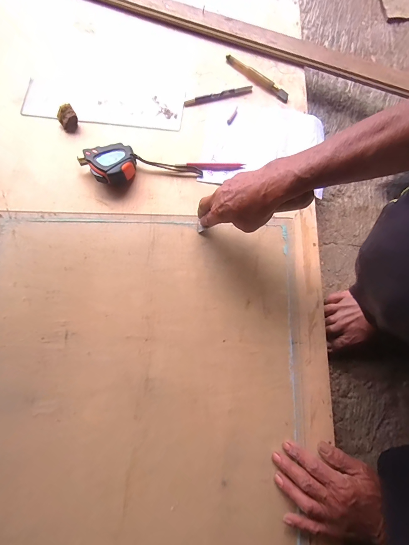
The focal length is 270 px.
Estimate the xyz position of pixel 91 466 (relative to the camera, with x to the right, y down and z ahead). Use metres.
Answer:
(-0.168, 0.288, 0.405)

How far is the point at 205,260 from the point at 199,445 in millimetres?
295

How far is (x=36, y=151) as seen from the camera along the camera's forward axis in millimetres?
535

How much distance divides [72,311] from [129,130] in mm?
365

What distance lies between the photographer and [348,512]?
1.156ft

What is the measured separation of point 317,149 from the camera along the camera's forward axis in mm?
324

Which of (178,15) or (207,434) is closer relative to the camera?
(207,434)

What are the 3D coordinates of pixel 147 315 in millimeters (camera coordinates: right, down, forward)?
(-96, 73, 462)

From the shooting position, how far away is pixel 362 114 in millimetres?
600

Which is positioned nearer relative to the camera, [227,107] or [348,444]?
[348,444]

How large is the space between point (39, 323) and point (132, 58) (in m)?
0.569

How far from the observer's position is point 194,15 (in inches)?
23.12

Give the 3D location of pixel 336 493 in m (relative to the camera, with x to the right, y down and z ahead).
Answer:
(0.175, 0.292, 0.361)

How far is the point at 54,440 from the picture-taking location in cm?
41.2

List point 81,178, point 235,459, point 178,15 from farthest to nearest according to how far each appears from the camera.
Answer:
1. point 178,15
2. point 81,178
3. point 235,459

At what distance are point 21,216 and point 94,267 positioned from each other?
17.1 centimetres

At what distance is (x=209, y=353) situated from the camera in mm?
447

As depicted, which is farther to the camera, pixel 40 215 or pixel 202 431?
pixel 40 215

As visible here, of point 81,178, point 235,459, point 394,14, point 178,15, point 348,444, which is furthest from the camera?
point 394,14

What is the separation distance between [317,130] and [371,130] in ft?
0.939

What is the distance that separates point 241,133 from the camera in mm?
540

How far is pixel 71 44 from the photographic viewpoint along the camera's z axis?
1.929 feet

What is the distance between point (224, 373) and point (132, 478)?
0.203 metres
